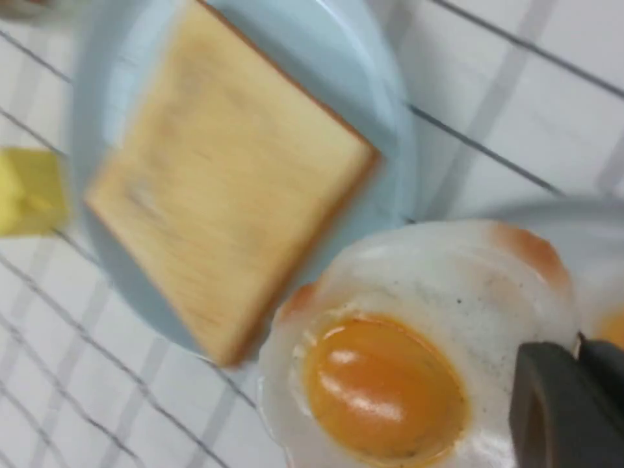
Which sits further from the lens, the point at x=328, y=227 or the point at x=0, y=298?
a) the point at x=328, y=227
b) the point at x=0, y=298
b

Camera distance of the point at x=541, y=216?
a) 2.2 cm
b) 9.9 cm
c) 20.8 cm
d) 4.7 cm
c

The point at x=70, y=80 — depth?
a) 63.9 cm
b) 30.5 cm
b

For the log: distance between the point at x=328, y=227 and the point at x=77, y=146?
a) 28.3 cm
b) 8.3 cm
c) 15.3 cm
c

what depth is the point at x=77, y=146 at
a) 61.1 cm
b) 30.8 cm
b

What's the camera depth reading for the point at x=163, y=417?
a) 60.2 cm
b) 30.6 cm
b

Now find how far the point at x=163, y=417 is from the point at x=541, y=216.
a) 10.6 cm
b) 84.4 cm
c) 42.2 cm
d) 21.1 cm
d

